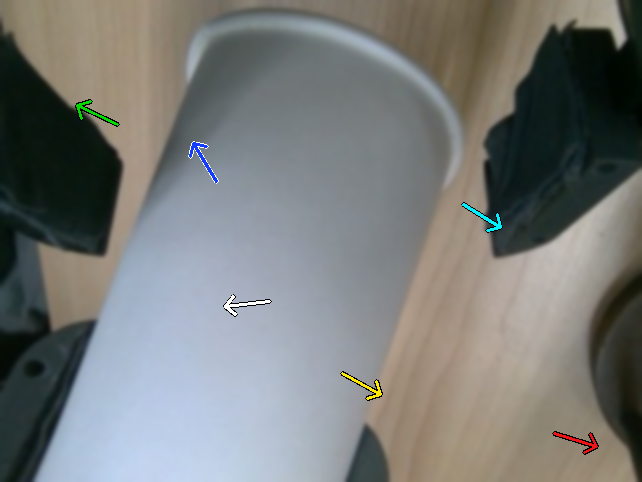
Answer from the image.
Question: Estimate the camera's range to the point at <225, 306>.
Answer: Approximately 6.5 cm

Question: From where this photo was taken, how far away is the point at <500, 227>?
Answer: Approximately 8.0 cm

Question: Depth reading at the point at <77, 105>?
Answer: Approximately 21.2 cm

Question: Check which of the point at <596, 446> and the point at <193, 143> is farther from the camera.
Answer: The point at <596, 446>

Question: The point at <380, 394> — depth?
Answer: Approximately 21.4 cm

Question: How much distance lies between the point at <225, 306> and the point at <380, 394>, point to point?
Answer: Approximately 16.9 cm

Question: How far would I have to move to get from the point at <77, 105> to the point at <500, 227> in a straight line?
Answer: Approximately 20.8 cm

